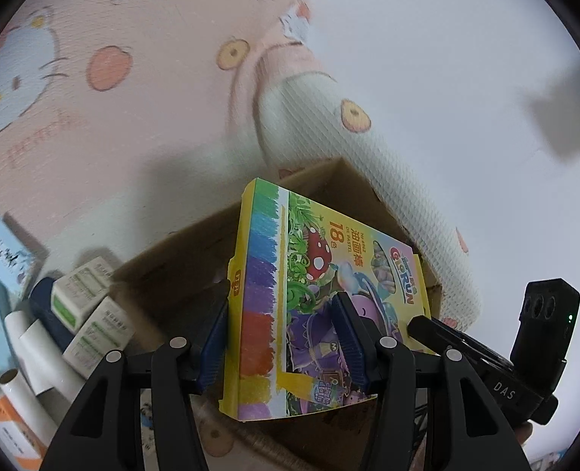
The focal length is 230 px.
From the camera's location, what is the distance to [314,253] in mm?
132

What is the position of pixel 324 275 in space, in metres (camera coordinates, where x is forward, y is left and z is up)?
(0.130, -0.019, -0.023)

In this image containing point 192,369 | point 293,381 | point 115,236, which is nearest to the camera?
point 192,369

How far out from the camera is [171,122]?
301mm

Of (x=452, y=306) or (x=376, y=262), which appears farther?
(x=452, y=306)

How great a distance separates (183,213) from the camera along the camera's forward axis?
1.109 ft

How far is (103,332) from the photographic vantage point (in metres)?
0.157

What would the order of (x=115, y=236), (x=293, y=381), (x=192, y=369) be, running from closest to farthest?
(x=192, y=369) < (x=293, y=381) < (x=115, y=236)

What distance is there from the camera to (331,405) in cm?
9.6

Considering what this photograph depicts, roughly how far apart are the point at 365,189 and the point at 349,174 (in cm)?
3.1

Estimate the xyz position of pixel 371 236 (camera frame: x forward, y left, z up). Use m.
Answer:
(0.172, -0.063, -0.001)

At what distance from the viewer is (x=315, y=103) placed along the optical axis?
0.305 meters

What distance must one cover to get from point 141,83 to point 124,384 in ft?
1.154

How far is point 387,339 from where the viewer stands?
0.249ft

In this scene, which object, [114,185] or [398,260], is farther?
[114,185]

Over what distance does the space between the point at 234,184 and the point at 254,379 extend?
1.183 feet

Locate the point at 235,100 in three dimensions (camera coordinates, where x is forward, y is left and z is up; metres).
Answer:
(0.341, 0.092, 0.229)

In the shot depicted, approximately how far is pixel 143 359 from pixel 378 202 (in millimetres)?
311

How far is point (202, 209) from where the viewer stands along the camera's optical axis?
359 mm

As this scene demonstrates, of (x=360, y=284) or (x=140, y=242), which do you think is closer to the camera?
(x=360, y=284)

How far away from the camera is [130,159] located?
0.899 feet

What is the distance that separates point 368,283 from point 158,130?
1.149 feet

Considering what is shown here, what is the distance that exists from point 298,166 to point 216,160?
0.485 feet
